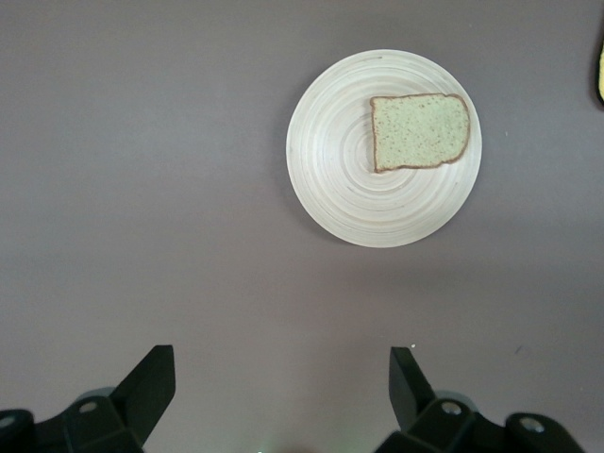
> Does the toast surpass 6.1 cm in width? Write 1 for yes and 0 for no.
1
> Depth estimate for the plate, please. Report lengths in cm.
60.5 cm
